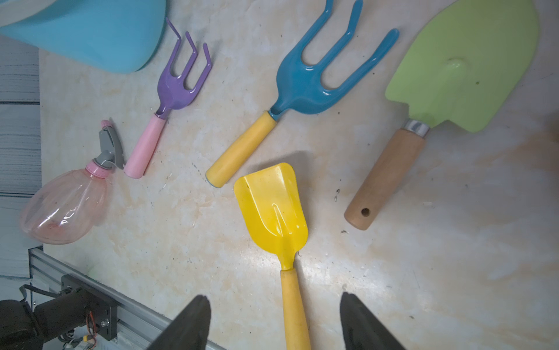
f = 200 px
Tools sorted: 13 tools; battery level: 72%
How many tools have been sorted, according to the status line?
According to the status line, 13 tools have been sorted.
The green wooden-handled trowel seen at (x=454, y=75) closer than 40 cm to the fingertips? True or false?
true
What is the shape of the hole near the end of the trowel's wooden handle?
Round
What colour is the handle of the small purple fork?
The handle of the small purple fork is pink.
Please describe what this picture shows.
The picture shows several colourful gardening hand tools, a pink translucent spray bottle and part of a blue container on a pale, marbled surface, with dark gripper fingers at the lower edge.
